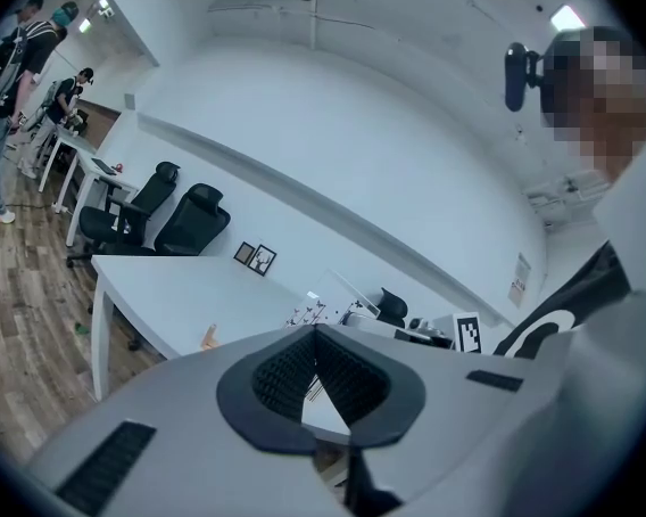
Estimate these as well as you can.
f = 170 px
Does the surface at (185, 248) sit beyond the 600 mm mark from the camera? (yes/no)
Yes.
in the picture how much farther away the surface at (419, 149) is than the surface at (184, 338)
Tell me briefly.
About 867 mm further away.
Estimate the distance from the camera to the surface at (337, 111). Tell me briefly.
Roughly 1136 mm.
